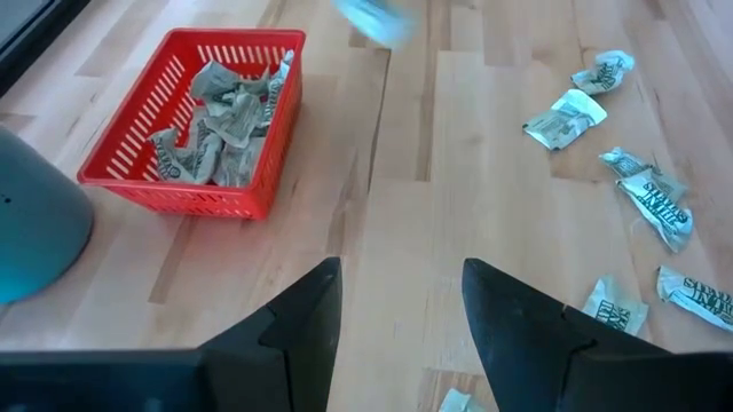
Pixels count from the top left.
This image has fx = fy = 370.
Which way, right or left, should the robot turn its wrist to bring the crinkled green-and-white wrapper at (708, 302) to the middle of the picture?
Answer:
Right
If the image is split into two equal columns numbered 0 and 1 from the right, which holds the crinkled green-and-white wrapper, column 0 or column 1?
Answer:
Column 0
